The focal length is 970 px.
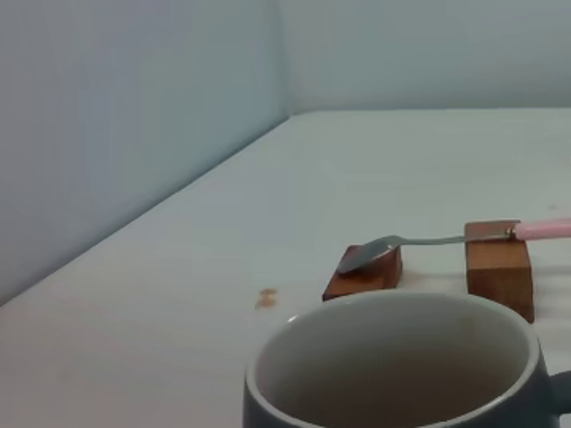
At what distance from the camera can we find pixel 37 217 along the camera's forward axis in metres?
0.624

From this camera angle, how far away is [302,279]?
0.566 meters

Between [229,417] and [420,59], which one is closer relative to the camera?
[229,417]

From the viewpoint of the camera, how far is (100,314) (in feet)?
1.848

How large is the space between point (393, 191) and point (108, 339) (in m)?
0.246

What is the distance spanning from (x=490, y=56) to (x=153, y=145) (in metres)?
0.323

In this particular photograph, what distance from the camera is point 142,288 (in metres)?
0.587

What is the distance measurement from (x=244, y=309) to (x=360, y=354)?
0.268 m

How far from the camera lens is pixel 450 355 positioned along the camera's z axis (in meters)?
0.270

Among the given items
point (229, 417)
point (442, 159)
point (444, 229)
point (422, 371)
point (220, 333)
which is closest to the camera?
point (422, 371)

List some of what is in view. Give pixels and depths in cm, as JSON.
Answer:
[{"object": "blocks", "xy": [500, 268], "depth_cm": 46.0}]

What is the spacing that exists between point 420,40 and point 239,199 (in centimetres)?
26.8

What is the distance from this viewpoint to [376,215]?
25.47 inches

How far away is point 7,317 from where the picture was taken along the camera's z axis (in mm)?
577

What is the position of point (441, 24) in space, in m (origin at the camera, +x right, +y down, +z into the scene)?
(0.141, -0.172, 0.865)

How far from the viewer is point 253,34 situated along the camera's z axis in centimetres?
87.1

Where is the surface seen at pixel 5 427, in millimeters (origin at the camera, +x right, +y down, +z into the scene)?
(-128, 98, 461)

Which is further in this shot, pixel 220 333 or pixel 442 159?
pixel 442 159
